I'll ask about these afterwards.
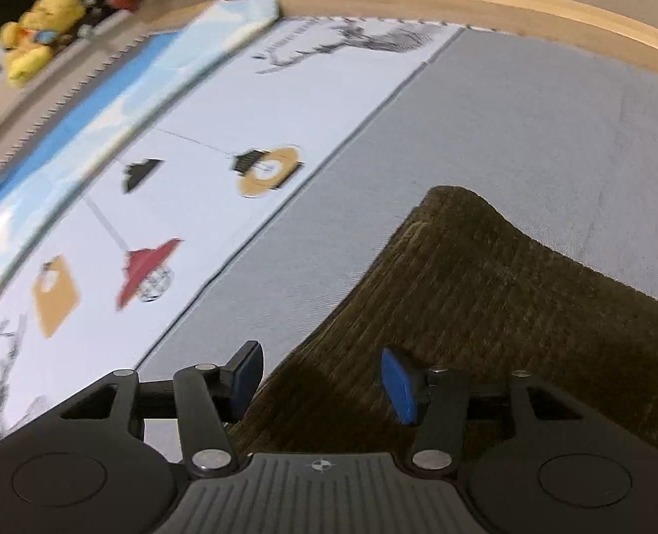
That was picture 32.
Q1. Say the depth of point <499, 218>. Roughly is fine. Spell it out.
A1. Eighteen centimetres.

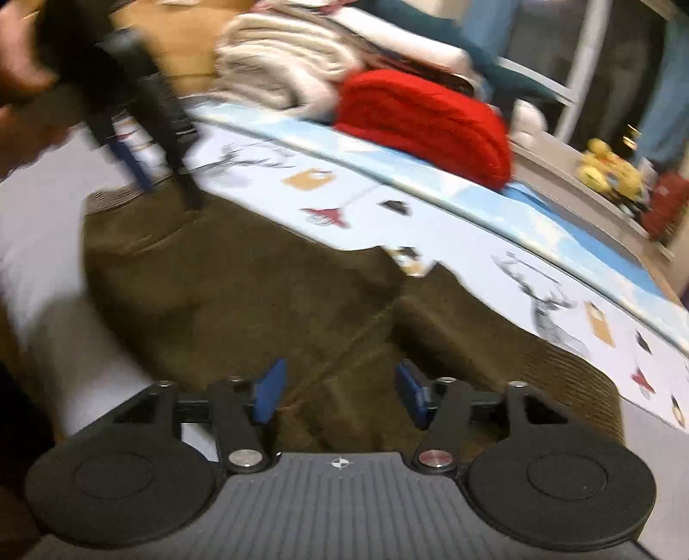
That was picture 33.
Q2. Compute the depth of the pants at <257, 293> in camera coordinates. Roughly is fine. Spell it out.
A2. Twenty-seven centimetres.

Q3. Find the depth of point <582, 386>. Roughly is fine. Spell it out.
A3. Twenty-four centimetres.

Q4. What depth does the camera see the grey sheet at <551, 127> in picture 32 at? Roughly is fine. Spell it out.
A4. Twenty-three centimetres.

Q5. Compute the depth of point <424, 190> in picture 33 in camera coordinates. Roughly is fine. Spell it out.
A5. Sixty-five centimetres.

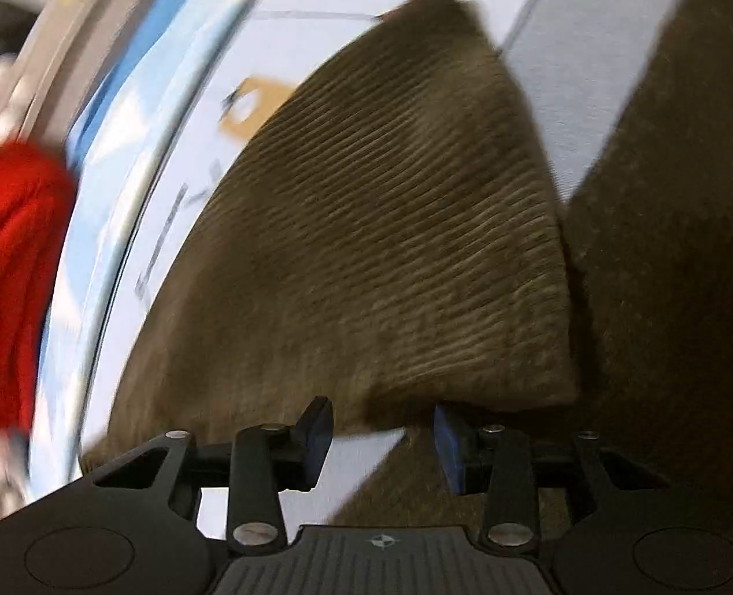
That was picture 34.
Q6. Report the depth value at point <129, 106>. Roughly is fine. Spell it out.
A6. Fifty-one centimetres.

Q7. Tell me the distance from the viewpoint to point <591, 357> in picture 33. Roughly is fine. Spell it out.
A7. Thirty-six centimetres.

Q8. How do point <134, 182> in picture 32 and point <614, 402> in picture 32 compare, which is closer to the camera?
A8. Point <614, 402> in picture 32.

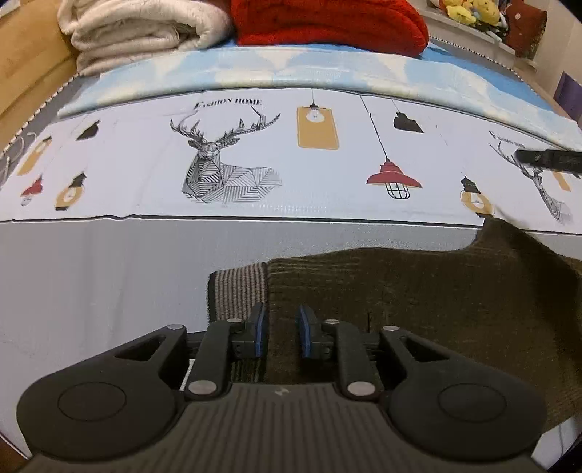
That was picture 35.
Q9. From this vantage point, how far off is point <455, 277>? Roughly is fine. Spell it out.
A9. Twenty centimetres.

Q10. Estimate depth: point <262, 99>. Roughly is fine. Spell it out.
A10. Forty-two centimetres.

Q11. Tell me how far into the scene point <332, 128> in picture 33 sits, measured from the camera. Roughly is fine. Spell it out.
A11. Ninety-one centimetres.

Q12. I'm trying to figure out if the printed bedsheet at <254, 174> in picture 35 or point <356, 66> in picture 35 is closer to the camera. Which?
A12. The printed bedsheet at <254, 174> in picture 35.

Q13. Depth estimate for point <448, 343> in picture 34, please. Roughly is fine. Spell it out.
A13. Fourteen centimetres.

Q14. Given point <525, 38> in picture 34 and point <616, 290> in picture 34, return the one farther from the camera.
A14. Point <525, 38> in picture 34.

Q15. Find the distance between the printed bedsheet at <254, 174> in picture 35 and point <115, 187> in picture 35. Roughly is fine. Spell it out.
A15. Twenty centimetres.

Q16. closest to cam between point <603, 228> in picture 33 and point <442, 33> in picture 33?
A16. Point <442, 33> in picture 33.

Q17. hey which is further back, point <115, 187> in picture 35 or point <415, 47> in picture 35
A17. Point <415, 47> in picture 35.

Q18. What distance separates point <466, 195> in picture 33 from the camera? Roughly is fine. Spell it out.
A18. Seventy-one centimetres.

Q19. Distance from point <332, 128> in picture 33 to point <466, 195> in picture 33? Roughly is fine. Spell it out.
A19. Forty-seven centimetres.

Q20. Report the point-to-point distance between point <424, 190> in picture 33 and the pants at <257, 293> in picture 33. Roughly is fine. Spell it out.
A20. Fifty centimetres.

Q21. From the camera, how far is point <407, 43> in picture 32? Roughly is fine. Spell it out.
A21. Thirty-five centimetres.

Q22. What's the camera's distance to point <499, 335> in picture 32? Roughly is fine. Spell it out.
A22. Fifteen centimetres.

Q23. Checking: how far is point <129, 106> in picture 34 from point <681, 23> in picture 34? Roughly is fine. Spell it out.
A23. Sixty-three centimetres.

